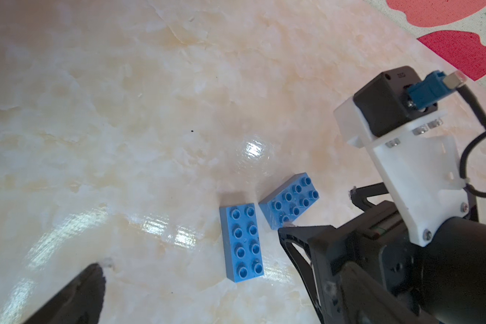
(1) How much left-right adjustment before the fingers are lined up with the blue lego brick seen at (242, 257)?
Solution: 1.6 centimeters to the right
